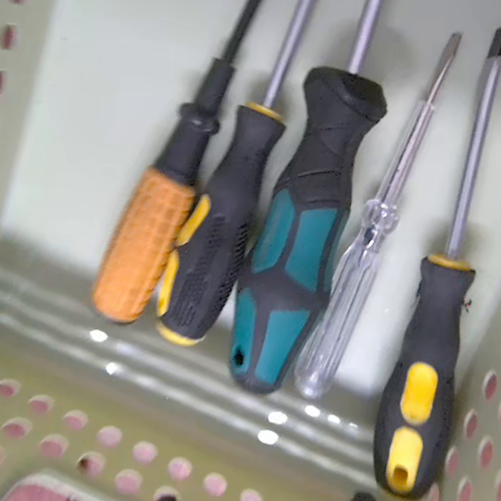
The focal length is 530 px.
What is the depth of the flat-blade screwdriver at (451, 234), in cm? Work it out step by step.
True span ≈ 14.7 cm
Edges: (399, 495), (487, 55)
Span in pixels = √((487 - 399)² + (495 - 55)²) = 449 px
Distance from the camera = focal length · true span / span in pixels = 530 · 14.7 / 449 = 17.4 cm
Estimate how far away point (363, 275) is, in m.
0.194
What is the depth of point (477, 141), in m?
0.178
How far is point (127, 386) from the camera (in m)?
0.219
